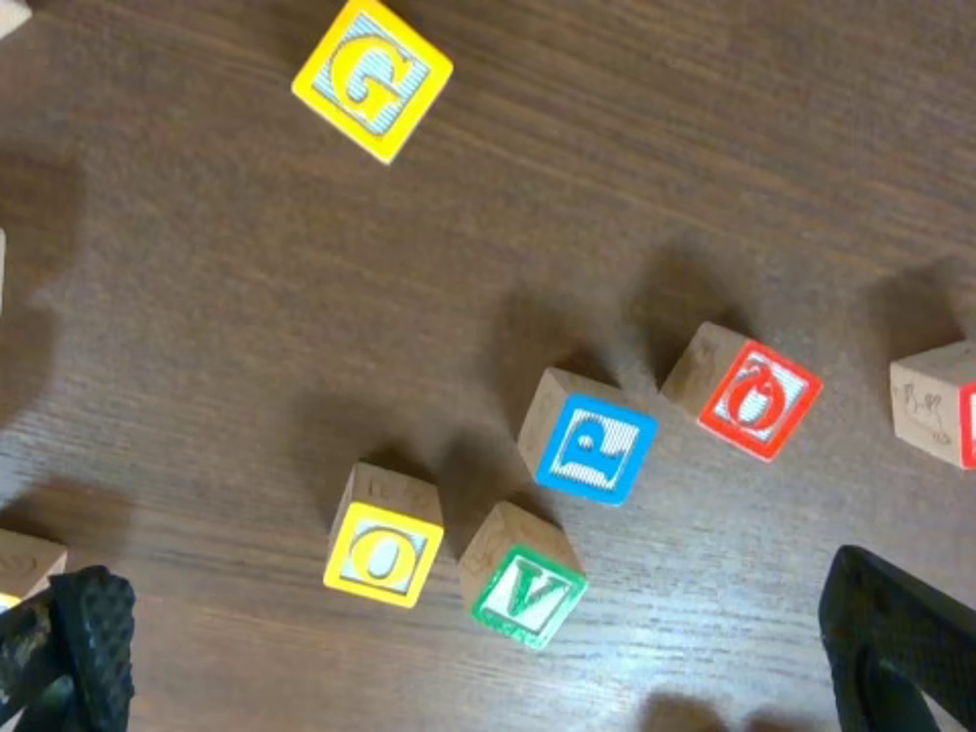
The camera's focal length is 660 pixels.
what's the side-to-side gap from the fingers to the cube located at (371, 80)
(in inches) Count left as positive.
0.8
The cube located at (371, 80): how far above or below the gripper axis, as the wrist camera sees it? (in inches) Positive means up.
2.5
Along the gripper's axis, how far is the cube located at (371, 80) ahead of the jaws? (in inches)
4.4
